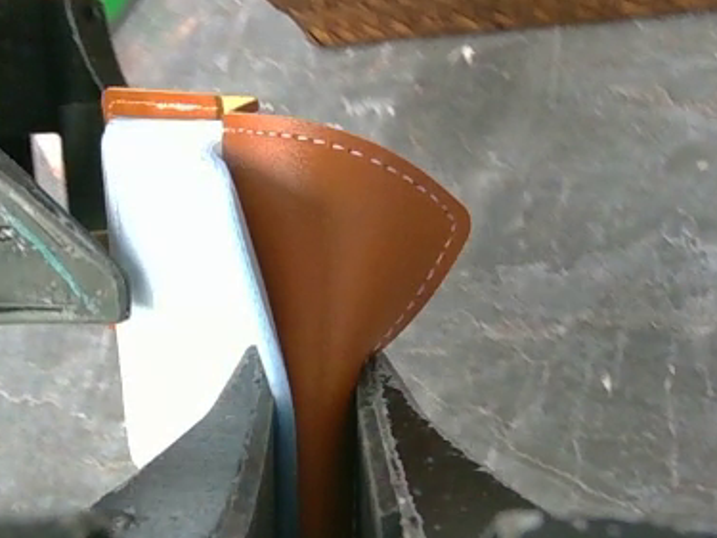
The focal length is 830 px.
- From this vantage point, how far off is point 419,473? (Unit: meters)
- 0.089 m.
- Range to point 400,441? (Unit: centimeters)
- 9.9 cm.
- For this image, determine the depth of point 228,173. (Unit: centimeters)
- 13.7 cm.
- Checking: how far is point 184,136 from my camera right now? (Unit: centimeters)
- 18.2 cm.
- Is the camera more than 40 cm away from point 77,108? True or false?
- False.
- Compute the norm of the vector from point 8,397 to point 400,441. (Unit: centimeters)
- 47.4 cm.
